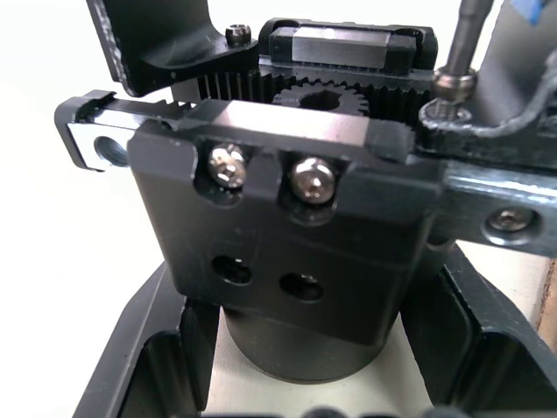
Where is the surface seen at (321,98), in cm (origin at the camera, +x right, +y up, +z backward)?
(0.8, 2.0, -6.1)

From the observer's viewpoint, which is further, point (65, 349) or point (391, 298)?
point (65, 349)

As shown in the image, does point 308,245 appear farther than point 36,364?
No

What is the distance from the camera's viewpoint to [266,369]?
3.20 inches

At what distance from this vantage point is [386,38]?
0.063m

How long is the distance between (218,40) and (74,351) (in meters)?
0.087

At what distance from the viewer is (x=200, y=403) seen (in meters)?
0.067

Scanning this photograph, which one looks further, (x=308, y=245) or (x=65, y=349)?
(x=65, y=349)

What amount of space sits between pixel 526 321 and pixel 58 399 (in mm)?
103

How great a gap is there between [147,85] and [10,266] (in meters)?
0.091

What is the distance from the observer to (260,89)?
65 millimetres

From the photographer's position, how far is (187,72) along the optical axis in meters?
0.061

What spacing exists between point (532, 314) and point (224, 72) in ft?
0.342

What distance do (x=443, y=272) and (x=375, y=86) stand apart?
0.124ft

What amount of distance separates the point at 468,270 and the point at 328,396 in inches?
1.79

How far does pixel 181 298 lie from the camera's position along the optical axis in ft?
0.208

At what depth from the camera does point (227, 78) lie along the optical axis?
0.065m

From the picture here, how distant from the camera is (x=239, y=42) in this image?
6.5 cm

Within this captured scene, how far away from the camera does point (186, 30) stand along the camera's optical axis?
0.199 feet

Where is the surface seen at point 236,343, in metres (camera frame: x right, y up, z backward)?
(-0.011, -0.033, -0.085)

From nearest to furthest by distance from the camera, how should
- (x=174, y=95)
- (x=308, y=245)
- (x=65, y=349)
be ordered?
(x=308, y=245) < (x=174, y=95) < (x=65, y=349)

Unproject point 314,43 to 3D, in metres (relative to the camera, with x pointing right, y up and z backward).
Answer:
(0.007, 0.031, -0.064)

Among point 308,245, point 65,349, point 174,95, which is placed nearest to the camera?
point 308,245
